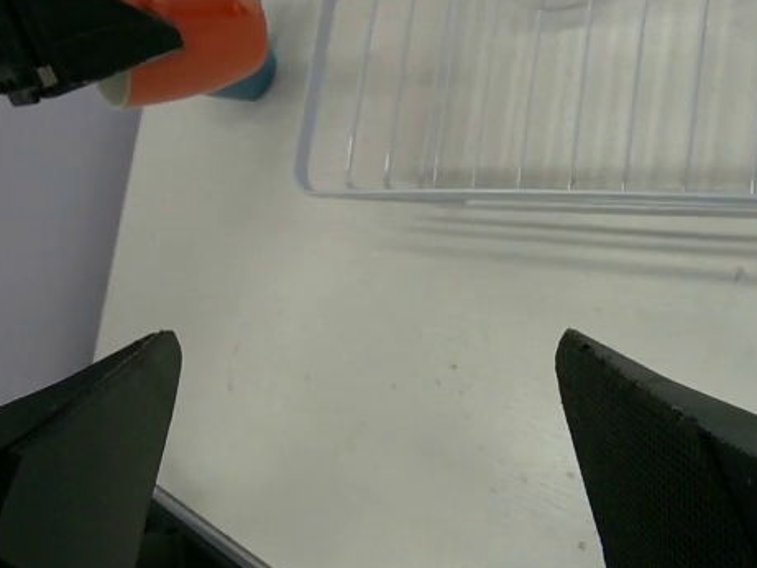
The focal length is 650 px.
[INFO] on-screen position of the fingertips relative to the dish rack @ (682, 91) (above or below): Below
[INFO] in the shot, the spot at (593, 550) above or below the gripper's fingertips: Below
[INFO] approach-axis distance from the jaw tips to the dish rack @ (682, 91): 19.9 cm
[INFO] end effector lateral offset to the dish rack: 16.5 cm to the right
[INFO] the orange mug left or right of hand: Left
